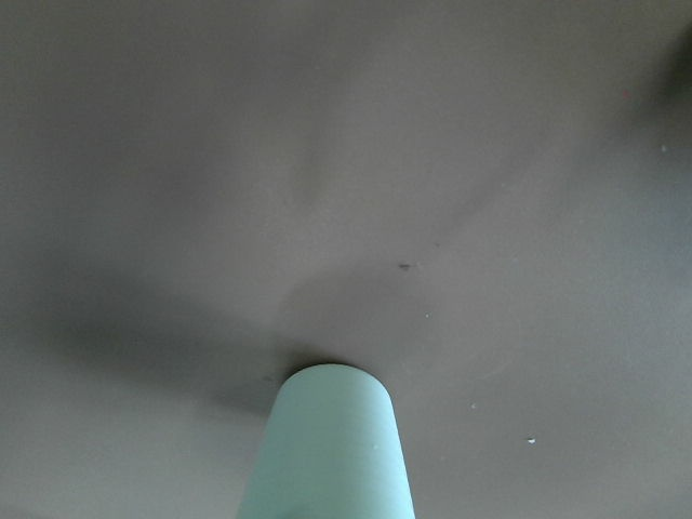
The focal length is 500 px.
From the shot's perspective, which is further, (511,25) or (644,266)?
(644,266)

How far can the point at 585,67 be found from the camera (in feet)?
0.53

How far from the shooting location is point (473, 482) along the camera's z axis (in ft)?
0.96

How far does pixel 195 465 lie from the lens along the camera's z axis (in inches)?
11.45

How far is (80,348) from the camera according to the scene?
24.0cm

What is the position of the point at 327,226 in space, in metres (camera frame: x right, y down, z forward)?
(-0.008, -0.012, 0.197)

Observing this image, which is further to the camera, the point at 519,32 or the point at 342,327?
the point at 342,327

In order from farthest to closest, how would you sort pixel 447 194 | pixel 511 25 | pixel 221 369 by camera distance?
pixel 221 369, pixel 447 194, pixel 511 25

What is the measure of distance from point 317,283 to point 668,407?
7.46 inches

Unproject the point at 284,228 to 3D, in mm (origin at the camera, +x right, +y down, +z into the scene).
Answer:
(-25, -12, 198)

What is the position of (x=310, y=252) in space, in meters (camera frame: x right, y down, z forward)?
(-0.015, -0.002, 0.204)

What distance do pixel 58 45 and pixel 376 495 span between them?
18.7 cm

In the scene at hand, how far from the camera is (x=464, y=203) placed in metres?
0.19

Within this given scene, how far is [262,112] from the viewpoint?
0.17m

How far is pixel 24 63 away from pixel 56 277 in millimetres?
91

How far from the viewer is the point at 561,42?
0.516 feet

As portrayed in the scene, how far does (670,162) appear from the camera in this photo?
0.18 metres

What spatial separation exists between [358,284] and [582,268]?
9.2 cm

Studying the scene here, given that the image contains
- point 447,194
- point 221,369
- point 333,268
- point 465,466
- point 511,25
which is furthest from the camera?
point 465,466

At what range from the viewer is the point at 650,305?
21.5cm

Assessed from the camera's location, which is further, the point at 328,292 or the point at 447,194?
the point at 328,292

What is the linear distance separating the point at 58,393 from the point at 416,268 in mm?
196

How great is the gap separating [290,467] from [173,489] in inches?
6.31
